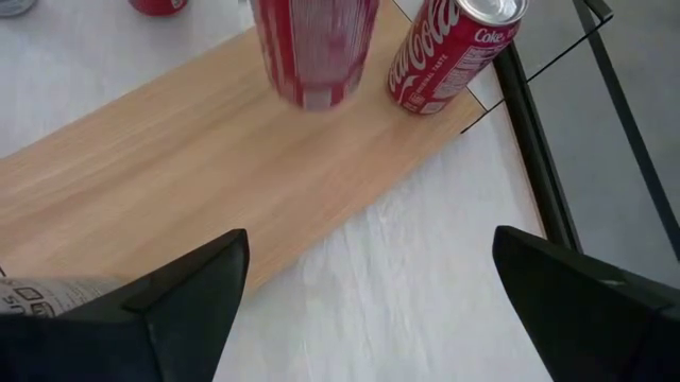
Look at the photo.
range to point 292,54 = 187 millimeters
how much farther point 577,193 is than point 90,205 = 1101 millimeters
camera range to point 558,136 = 1408 millimeters
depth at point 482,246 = 356 millimeters
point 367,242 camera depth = 339 millimeters
